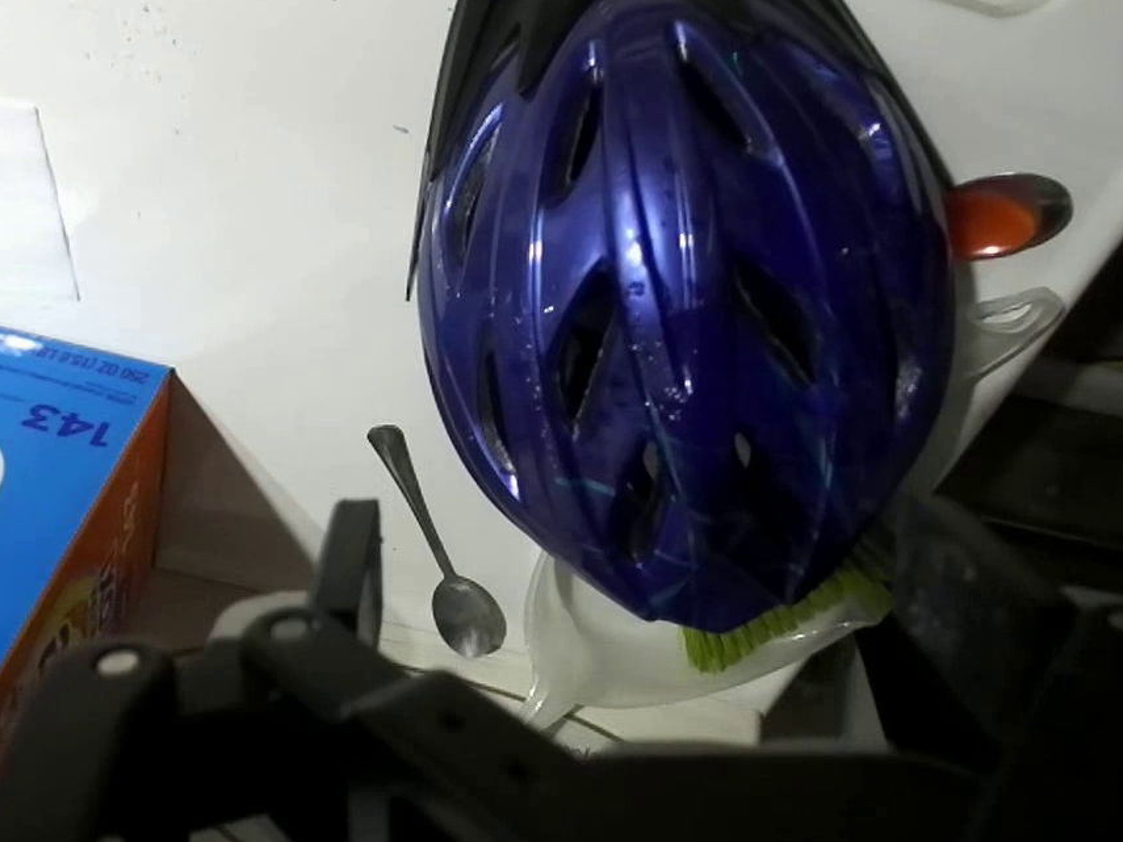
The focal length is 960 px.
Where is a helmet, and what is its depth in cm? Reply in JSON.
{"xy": [681, 273], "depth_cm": 30.2}
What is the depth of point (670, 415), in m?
0.32
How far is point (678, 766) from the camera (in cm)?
9.2
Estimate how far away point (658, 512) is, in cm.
34.4
